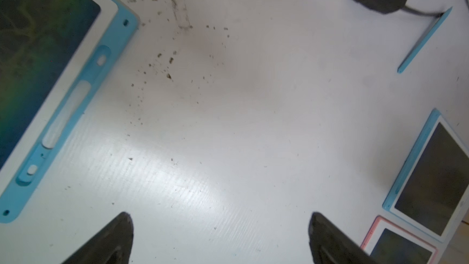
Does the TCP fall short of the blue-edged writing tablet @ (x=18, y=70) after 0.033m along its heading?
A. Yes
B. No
A
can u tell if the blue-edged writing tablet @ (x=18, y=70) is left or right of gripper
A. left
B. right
A
